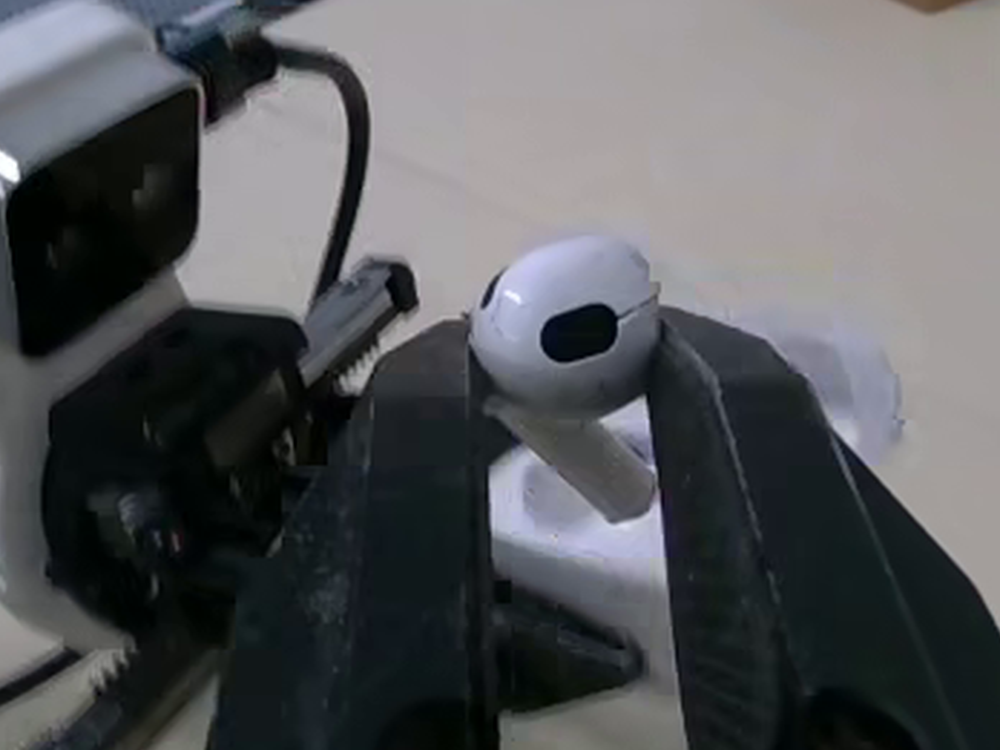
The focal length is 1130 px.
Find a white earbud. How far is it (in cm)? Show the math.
Position in the image: (564, 323)
Opposite edges: (492, 379), (645, 379)
Size in pixels = 645 - 492 = 153 px
True size: about 1.3 cm
Depth = focal length * true size / size in pixels = 1130 * 1.3 / 153 = 9.6 cm
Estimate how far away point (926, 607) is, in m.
0.065
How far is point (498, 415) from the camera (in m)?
0.101
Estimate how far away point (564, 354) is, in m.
0.092
